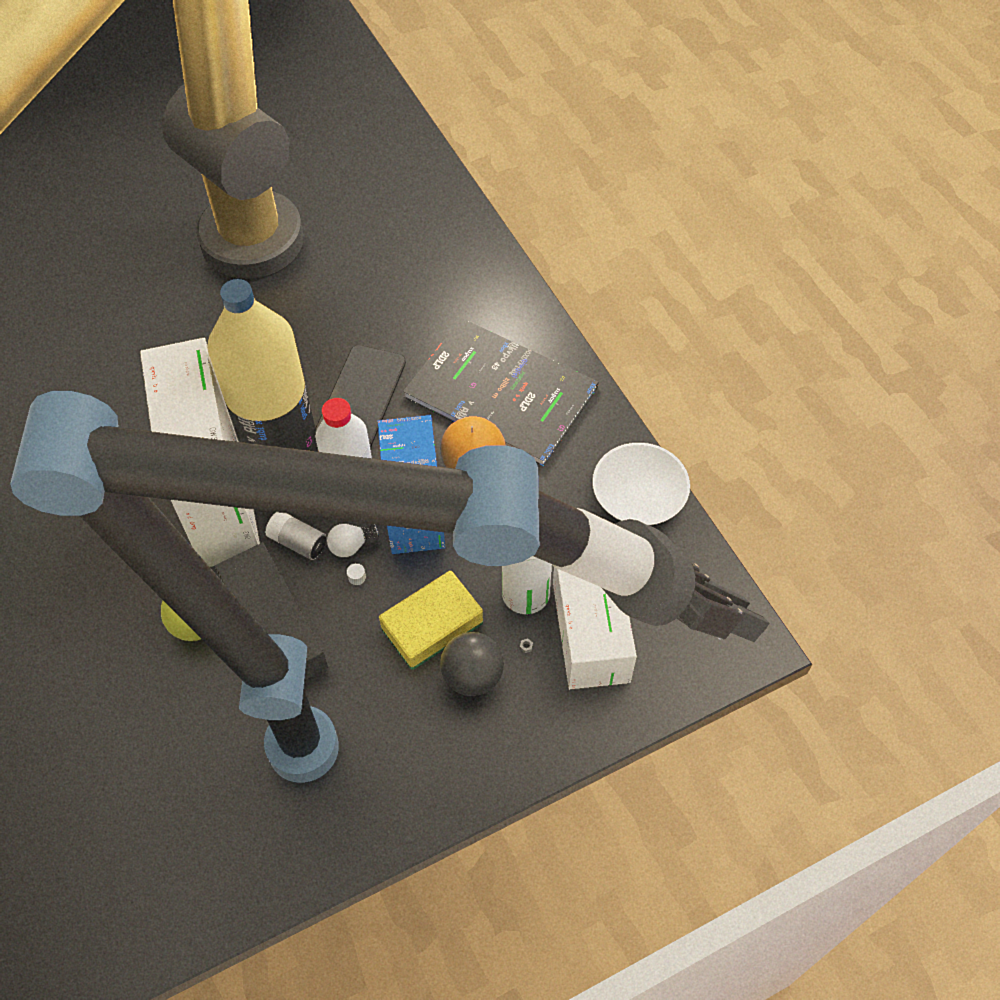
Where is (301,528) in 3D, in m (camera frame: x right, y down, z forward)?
(-0.223, 0.032, 1.340)

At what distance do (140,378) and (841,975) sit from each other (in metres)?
1.388

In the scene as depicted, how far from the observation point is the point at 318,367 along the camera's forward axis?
1.499 m

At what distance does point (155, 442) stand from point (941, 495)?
191.3cm

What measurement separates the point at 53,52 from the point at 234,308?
29.4 centimetres

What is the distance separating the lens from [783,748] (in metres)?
2.066

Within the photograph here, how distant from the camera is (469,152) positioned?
9.299ft

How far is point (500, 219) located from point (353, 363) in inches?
12.34

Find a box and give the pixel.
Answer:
(592, 634)

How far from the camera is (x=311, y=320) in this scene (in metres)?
1.538

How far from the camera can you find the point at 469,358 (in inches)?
58.65

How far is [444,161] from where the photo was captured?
66.48 inches

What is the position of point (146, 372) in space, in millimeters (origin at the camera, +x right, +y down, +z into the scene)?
(-366, -132, 1235)

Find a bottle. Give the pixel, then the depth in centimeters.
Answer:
(260,373), 120.2 centimeters

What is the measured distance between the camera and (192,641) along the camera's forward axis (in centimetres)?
130.4

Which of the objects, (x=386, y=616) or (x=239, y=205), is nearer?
(x=386, y=616)

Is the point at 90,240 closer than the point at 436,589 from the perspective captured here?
No

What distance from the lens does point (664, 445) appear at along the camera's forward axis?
2.396 m

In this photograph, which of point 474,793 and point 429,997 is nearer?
point 474,793
